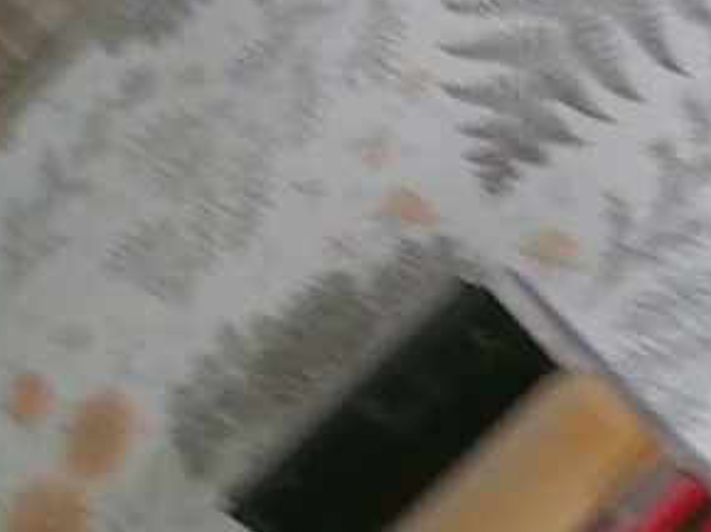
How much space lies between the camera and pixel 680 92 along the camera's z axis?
0.329 m

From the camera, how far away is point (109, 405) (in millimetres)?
375

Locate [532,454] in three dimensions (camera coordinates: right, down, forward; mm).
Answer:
(46, 49, 245)

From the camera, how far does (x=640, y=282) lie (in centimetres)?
31.0

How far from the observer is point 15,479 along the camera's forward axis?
14.95 inches

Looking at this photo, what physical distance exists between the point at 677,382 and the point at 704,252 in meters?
0.045

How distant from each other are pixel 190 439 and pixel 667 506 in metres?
0.183

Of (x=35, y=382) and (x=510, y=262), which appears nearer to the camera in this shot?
(x=510, y=262)

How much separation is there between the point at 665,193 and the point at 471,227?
69 millimetres

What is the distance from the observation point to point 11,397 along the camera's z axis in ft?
1.293

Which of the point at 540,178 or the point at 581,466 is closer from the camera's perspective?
the point at 581,466

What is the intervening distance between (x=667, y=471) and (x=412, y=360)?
7.3cm

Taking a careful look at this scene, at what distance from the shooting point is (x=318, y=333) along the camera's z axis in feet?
1.151

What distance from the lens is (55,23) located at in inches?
18.87

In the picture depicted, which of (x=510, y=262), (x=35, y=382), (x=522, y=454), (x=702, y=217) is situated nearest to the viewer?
(x=522, y=454)

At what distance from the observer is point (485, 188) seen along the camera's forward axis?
34.5cm

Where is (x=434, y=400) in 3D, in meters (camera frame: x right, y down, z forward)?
(0.021, 0.036, 0.254)
